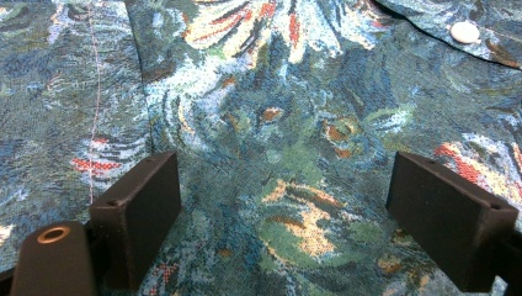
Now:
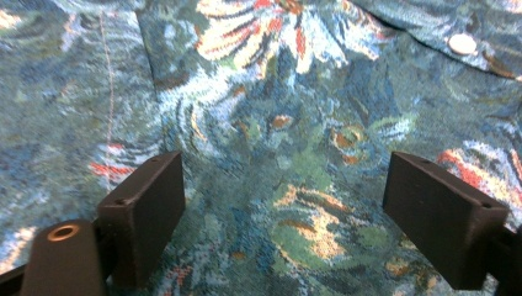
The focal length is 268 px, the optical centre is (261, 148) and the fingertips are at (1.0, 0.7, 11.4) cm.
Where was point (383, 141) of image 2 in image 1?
[378, 133]
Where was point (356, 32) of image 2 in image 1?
[353, 19]
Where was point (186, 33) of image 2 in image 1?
[174, 21]
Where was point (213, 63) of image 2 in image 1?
[201, 52]
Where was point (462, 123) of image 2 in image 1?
[461, 115]
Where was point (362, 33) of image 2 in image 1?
[359, 21]
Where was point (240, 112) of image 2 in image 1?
[230, 104]
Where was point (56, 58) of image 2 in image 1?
[42, 50]
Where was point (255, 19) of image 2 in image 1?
[246, 4]
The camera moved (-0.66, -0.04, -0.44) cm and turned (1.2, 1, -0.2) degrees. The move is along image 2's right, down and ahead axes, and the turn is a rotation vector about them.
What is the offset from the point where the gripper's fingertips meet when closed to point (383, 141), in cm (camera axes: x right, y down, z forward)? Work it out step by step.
Match in image 1: (378, 133)
Lens distortion: small
With the camera's turn undone = (378, 133) rotated by (-1.2, -1, 0.2) degrees = (372, 139)
Disparity in x = 372 - 383 = -11 px
Pixels from centre = 372 - 261 = 111 px
Depth = (focal length * move right - pixels from centre * move ahead) / disparity = (268 * (-0.66) - 111 * (-0.44)) / (-11) = (-176.88 - (-48.84)) / (-11) = -128.04 / (-11) = 11.6 cm
Right of the camera = (x - centre x) * depth / focal length = (383 - 261) * 11.6 / 268 = 5.3 cm
Down from the camera = (y - centre y) * depth / focal length = (141 - 148) * 11.6 / 268 = -0.3 cm
From the fingertips = (right, down, depth) - fingertips = (5.3, -0.3, 11.6) - (1.0, 0.7, 11.4) = (4.3, -1.0, 0.2) cm
If I closed now, would that point be between the fingertips? maybe
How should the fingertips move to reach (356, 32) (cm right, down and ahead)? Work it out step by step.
Match in image 1: (353, 19)
Lens distortion: small
With the camera's turn undone = (353, 19) rotated by (-1.2, -1, 0.2) degrees = (347, 27)
Disparity in x = 347 - 356 = -9 px, too small to triangulate
Estimated depth ~ 14.7 cm
Right of the camera = (x - centre x) * depth / focal length = (356 - 261) * 14.7 / 268 = 5.2 cm
Down from the camera = (y - centre y) * depth / focal length = (32 - 148) * 14.7 / 268 = -6.4 cm
From the fingertips = (right, down, depth) - fingertips = (5.2, -6.4, 14.7) - (1.0, 0.7, 11.4) = (4.2, -7.1, 3.3) cm
If I closed now, would that point be between the fingertips? no
